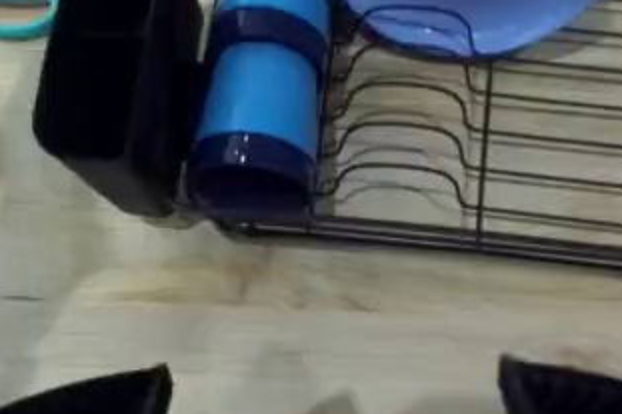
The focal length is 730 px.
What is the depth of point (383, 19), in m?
0.477
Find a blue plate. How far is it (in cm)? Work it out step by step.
Location: (509, 1)
Endpoints: (353, 9), (587, 9)
Apparent size = 587 - 353 = 234 px
True size ~ 14.5 cm
Depth = focal length * true size / apparent size = 730 * 14.5 / 234 = 45.2 cm
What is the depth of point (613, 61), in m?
0.512
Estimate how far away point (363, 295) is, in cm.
48.3
